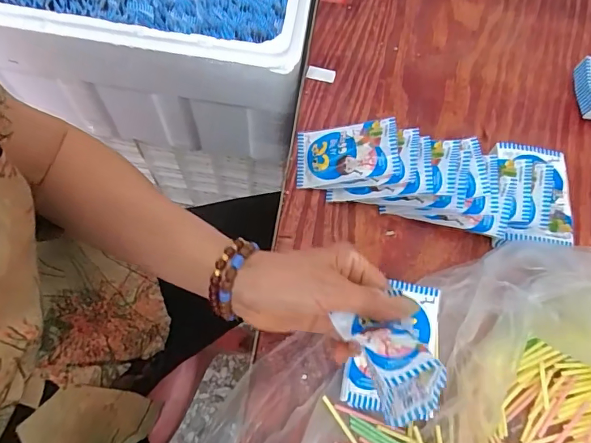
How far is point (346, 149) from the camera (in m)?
0.446
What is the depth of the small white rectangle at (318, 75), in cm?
51.8
